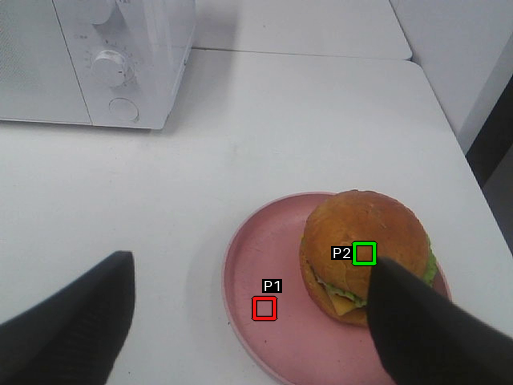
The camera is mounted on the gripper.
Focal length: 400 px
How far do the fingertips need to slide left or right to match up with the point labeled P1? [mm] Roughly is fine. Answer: 11 mm to the right
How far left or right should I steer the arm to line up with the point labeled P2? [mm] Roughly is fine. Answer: 84 mm to the right
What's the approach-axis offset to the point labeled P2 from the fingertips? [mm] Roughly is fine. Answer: About 158 mm
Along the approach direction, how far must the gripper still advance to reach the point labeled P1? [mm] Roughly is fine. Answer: About 196 mm
